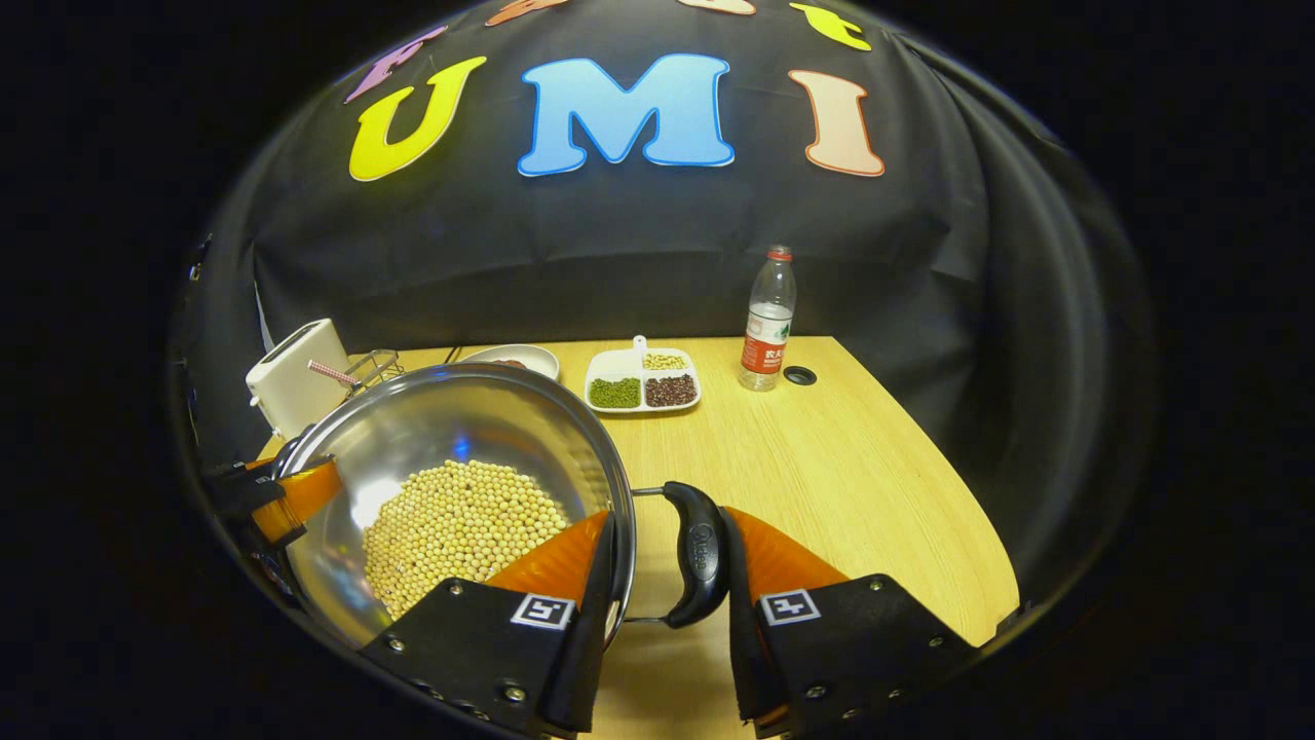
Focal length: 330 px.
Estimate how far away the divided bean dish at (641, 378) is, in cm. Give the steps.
Real span ≈ 16.3 cm
Edge pixels: (586, 374), (697, 374)
Span in pixels = 697 − 586 = 111 px
Depth = focal length × real span / span in pixels = 330 × 16.3 / 111 = 48.5 cm
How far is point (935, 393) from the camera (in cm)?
57.7
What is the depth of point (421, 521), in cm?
15.6
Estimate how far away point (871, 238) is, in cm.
47.7
